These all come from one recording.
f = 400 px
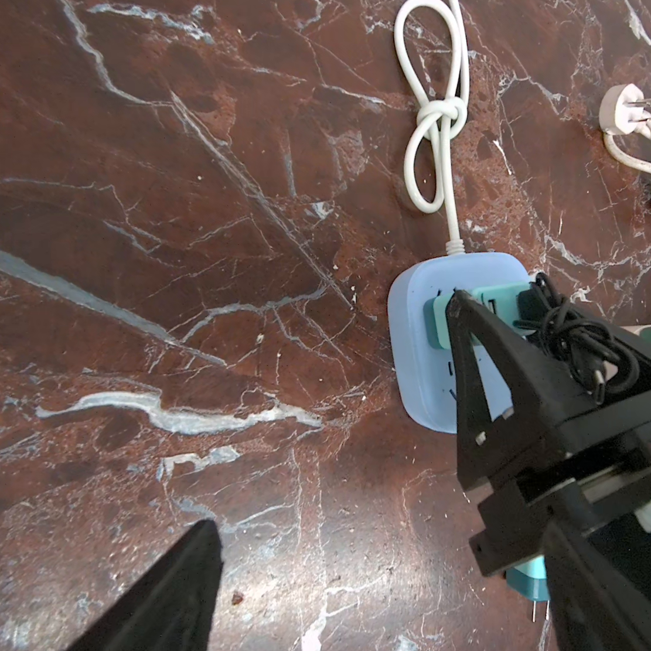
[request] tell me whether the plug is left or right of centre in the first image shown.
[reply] right
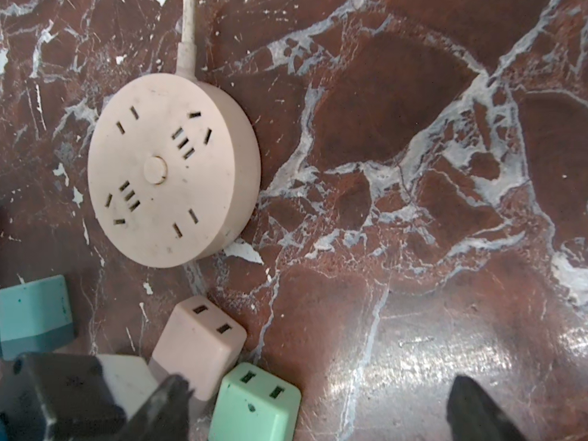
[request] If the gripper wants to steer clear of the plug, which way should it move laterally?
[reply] right
